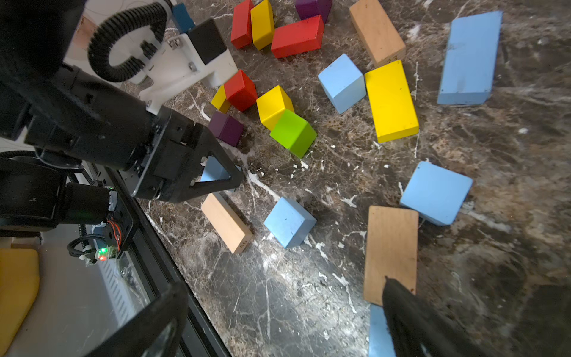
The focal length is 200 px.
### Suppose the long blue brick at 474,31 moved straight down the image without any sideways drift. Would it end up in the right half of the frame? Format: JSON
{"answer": "yes"}

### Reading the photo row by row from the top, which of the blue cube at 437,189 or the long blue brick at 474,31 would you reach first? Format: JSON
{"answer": "the long blue brick"}

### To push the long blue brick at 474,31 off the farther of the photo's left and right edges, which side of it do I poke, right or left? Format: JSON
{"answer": "right"}

